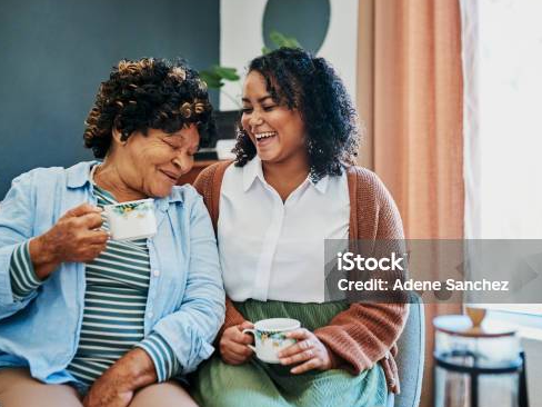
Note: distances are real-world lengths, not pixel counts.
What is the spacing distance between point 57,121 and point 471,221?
2.18 metres

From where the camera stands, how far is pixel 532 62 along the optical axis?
7.81 ft

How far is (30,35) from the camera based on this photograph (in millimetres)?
3251

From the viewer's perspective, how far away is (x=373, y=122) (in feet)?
9.28

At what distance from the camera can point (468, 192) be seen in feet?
8.20

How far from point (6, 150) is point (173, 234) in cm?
217

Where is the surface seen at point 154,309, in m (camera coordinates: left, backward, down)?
(0.24, -1.30, 0.22)

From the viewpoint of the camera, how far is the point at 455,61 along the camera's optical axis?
2.52 meters

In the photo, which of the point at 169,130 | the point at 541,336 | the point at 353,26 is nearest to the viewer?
the point at 169,130

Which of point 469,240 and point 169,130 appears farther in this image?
point 469,240

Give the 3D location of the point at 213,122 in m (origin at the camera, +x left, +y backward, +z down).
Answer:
(0.13, -1.48, -0.19)

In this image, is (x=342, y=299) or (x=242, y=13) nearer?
(x=342, y=299)

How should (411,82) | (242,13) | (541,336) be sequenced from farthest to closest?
(242,13)
(411,82)
(541,336)

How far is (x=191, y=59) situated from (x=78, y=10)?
72cm

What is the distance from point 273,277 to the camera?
1.47 m

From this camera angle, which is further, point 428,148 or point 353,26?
point 353,26

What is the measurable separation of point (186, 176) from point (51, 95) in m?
0.91

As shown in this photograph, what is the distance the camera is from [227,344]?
4.40 feet

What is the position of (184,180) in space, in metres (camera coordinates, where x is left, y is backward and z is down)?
(0.42, -3.04, -0.11)

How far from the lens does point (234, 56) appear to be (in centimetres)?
383

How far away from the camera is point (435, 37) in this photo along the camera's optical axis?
8.32 feet

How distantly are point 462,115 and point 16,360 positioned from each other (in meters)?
1.91

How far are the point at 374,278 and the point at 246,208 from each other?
1.15 ft
